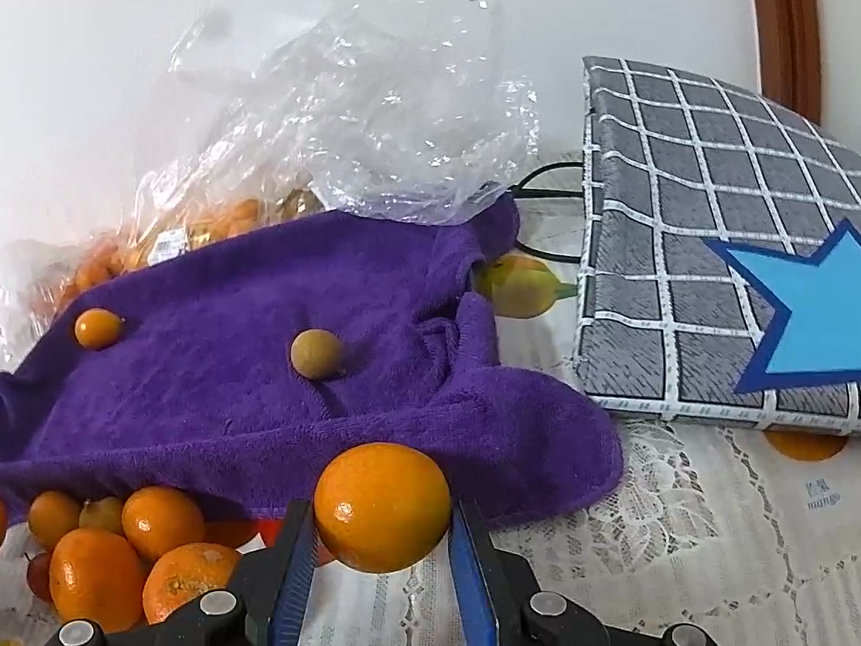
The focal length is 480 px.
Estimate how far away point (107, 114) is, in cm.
40.7
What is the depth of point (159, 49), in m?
0.359
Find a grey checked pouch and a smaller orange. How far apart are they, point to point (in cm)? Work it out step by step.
Grey checked pouch: at (760, 236), depth ~ 18.7 cm
Smaller orange: at (382, 507), depth ~ 11.0 cm
Offset across the image ~ 23.2 cm
Depth offset = 18.7 - 11.0 = 7.7 cm
Total distance = sqrt(offset across the image**2 + depth offset**2) = sqrt(23.2**2 + 7.7**2) = 24.4 cm
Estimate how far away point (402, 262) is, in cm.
28.7
